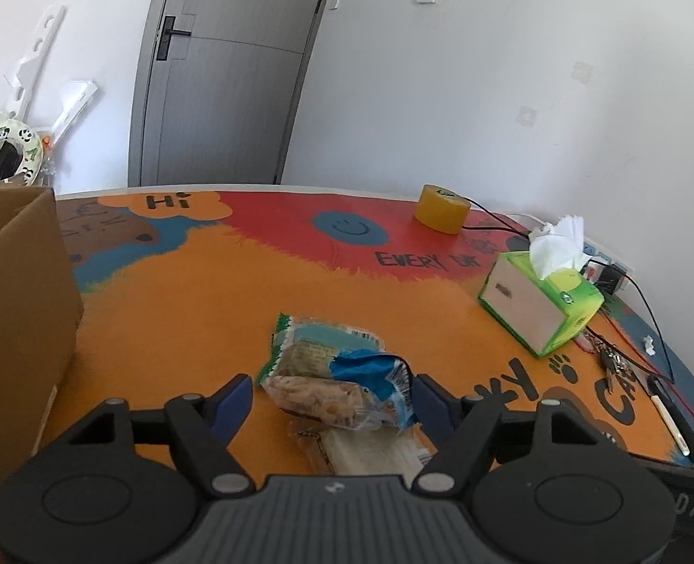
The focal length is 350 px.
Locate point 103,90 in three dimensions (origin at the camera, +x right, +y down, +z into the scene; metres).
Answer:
(-1.088, -0.888, 1.130)

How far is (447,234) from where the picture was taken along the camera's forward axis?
497 mm

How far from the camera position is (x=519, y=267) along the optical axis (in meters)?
0.297

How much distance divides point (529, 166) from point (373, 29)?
2.937 feet

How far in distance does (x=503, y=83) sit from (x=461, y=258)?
2.116 feet

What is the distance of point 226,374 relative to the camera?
18.9 cm

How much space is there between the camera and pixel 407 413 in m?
0.149

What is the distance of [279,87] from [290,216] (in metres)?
1.560

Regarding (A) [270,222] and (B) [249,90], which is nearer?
(A) [270,222]

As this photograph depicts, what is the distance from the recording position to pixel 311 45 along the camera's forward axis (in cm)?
152.7

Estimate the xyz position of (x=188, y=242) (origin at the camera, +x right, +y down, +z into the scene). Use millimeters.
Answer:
(-143, -37, 295)

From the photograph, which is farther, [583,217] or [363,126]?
[363,126]

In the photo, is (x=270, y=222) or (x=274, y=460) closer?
(x=274, y=460)

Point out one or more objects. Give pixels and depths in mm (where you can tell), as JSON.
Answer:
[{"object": "pen", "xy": [670, 422]}, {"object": "yellow tape roll", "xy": [441, 209], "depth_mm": 484}, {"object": "green-and-white packet", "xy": [318, 336], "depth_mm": 206}, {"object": "crumpled blue packet", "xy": [366, 369], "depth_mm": 162}, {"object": "green tissue box", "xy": [540, 303], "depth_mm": 280}, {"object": "clear-wrapped grain bar", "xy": [314, 397]}]

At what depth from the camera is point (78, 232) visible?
10.22 inches

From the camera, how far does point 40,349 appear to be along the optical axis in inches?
4.15

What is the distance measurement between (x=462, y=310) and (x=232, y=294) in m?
0.209

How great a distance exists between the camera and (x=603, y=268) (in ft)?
1.695
